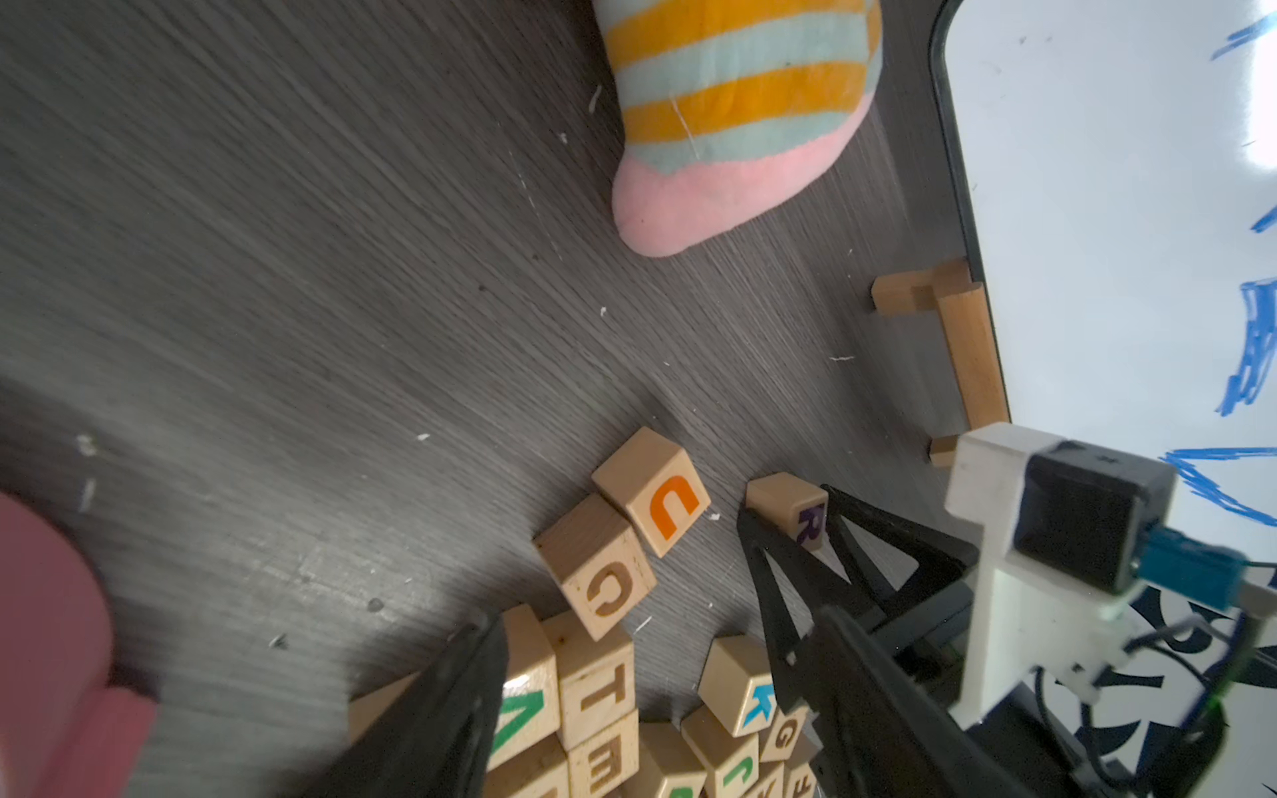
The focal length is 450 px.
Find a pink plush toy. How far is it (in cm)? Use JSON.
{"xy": [747, 81], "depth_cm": 10.5}
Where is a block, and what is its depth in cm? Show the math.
Position in the image: (649, 480)
Endpoints: (621, 446), (690, 525)
Size in the image = √((690 − 621)² + (525 − 446)²) = 105 px
True size ≈ 3.9 cm
Depth = focal length × true size ÷ size in the image = 450 × 3.9 ÷ 105 = 16.7 cm
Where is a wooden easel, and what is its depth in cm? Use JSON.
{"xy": [938, 289], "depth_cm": 22.5}
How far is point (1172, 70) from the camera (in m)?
0.153
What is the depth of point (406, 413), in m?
0.136
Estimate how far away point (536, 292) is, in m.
0.152
